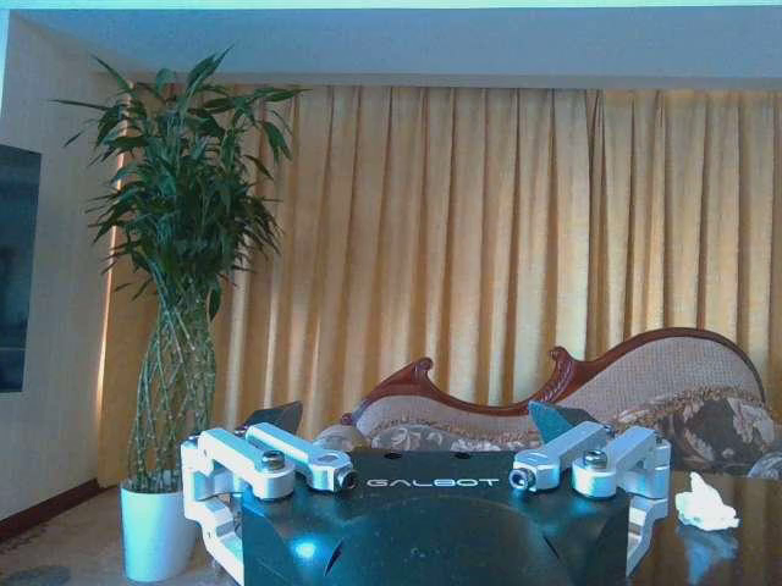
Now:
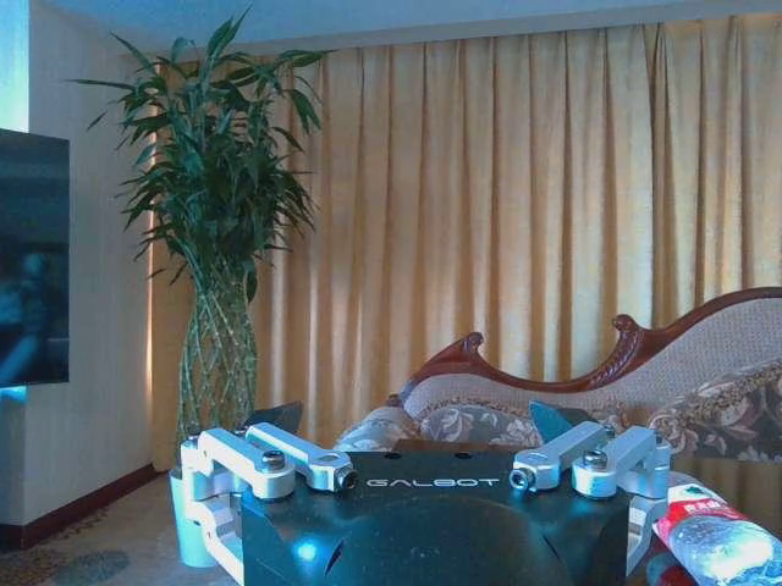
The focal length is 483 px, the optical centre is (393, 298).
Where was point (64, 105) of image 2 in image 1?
[35, 117]
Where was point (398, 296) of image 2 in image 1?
[355, 320]
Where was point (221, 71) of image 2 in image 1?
[197, 99]
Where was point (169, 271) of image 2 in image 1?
[132, 286]
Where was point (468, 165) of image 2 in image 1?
[426, 201]
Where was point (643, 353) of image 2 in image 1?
[574, 382]
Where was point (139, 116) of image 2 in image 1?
[116, 137]
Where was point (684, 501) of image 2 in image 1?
hidden
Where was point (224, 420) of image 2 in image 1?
[178, 434]
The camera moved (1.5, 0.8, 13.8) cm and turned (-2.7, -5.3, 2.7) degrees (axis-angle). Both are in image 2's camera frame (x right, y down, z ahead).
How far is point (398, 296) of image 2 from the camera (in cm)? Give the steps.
In image 1: (355, 320)
Lens distortion: small
With the camera's turn undone = (355, 320) rotated by (2.7, 5.3, -2.7) degrees = (400, 298)
Disparity in x = 400 - 398 = 2 px, too small to triangulate
Estimated depth ≈ 249.5 cm
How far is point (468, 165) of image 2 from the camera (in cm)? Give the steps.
In image 1: (426, 201)
Lens distortion: small
With the camera's turn undone = (426, 201) rotated by (2.7, 5.3, -2.7) degrees = (467, 173)
Disparity in y = 173 - 165 = 8 px, too small to triangulate
Estimated depth ≈ 243.6 cm
